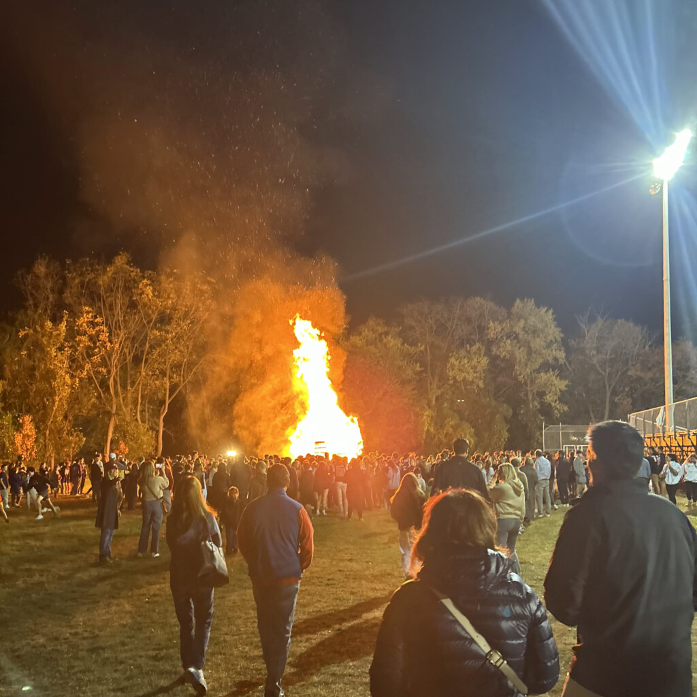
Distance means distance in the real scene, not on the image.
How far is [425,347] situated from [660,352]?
1865 centimetres

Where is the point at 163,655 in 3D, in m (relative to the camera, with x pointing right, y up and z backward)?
(-1.85, -3.05, -6.93)

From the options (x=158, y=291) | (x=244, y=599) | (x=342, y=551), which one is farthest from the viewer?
(x=158, y=291)

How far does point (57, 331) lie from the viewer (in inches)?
1336

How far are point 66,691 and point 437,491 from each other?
4.88 m

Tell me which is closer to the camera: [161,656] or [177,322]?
[161,656]

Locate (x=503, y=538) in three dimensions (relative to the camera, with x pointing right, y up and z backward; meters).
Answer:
(2.00, -2.45, -8.98)

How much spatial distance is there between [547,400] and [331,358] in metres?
16.5

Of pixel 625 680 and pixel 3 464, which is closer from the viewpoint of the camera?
pixel 625 680

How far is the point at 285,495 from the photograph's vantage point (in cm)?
570

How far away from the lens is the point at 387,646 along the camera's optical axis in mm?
2523

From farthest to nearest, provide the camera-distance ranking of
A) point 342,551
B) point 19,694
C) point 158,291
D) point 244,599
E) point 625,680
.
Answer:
point 158,291, point 342,551, point 244,599, point 19,694, point 625,680

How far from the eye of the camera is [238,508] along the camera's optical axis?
549 inches

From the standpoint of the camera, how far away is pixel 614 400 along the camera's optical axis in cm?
5231

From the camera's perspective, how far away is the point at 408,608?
2521 mm

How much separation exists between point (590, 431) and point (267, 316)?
39.5m

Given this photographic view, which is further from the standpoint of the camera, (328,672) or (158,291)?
(158,291)

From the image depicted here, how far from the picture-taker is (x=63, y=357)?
33812 mm

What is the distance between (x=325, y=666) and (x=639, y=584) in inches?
169

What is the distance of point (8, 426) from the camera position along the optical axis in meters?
30.5

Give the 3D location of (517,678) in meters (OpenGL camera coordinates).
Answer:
(0.60, -1.18, -2.48)

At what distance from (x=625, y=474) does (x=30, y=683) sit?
566 centimetres

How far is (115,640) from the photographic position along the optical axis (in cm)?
750
